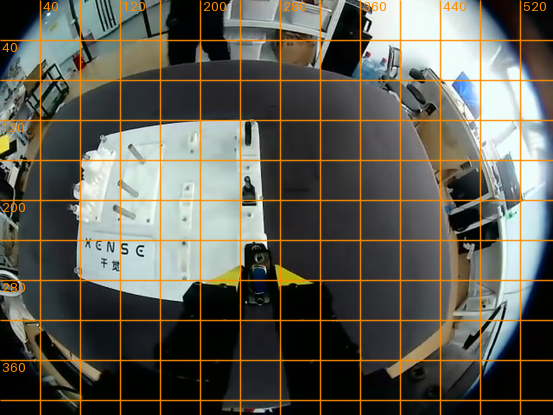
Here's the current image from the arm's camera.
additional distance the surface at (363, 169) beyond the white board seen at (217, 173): 1.8 in
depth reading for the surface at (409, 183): 11.3 in
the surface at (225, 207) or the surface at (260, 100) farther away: the surface at (260, 100)
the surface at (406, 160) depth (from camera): 12.1 in
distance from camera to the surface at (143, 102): 10.4 in
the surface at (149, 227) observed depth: 7.7 in
